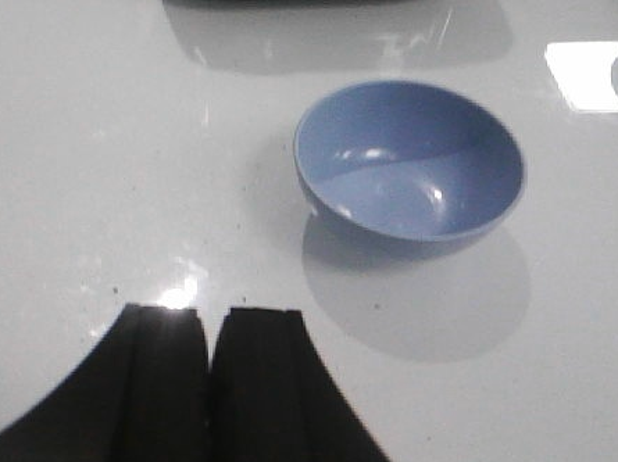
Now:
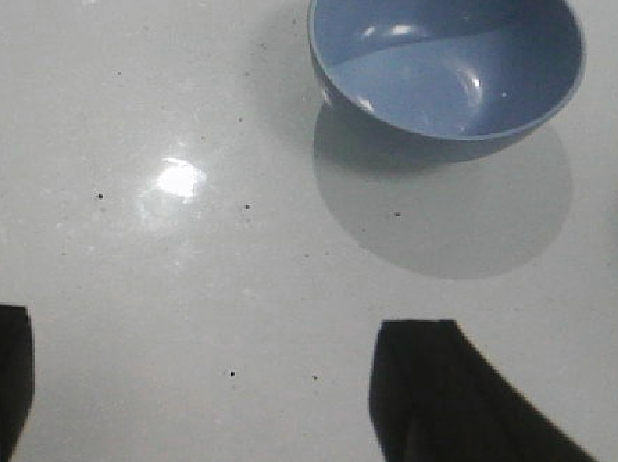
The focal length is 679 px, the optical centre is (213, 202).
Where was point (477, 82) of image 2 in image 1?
[439, 195]
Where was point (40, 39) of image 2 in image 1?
[67, 161]
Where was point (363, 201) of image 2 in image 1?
[346, 296]
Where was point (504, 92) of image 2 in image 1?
[463, 202]
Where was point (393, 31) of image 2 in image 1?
[366, 154]
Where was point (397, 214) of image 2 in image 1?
[377, 306]
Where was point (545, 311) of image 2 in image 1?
[510, 391]
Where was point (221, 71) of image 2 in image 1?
[221, 187]
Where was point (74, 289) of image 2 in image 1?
hidden
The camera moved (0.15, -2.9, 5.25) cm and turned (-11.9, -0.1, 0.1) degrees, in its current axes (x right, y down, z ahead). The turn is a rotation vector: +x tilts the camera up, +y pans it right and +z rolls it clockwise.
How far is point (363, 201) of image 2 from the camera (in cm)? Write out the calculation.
Match in image 1: (346, 296)
Lens distortion: small
With the camera's turn undone = (346, 296) rotated by (11.9, 0.1, -0.1) degrees = (346, 154)
Disparity in y = 154 − 201 = -47 px
Pixels from centre = 154 − 202 = -48 px
Depth = (focal length × move down − pixels from centre × move ahead) / disparity = (679 × (-2.9) − (-48) × 5.25) / (-47) = (-1969.1 − (-252)) / (-47) = -1717.1 / (-47) = 36.5 cm
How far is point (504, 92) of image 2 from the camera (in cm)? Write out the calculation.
Match in image 1: (463, 202)
Lens distortion: small
With the camera's turn undone = (463, 202) rotated by (11.9, 0.1, -0.1) degrees = (470, 58)
Disparity in x = 470 − 504 = -34 px
Pixels from centre = 470 − 213 = 257 px
Depth = (focal length × move right − pixels from centre × move ahead) / disparity = (679 × 0.15 − 257 × 5.25) / (-34) = (101.85 − 1349.25) / (-34) = -1247.4 / (-34) = 36.7 cm
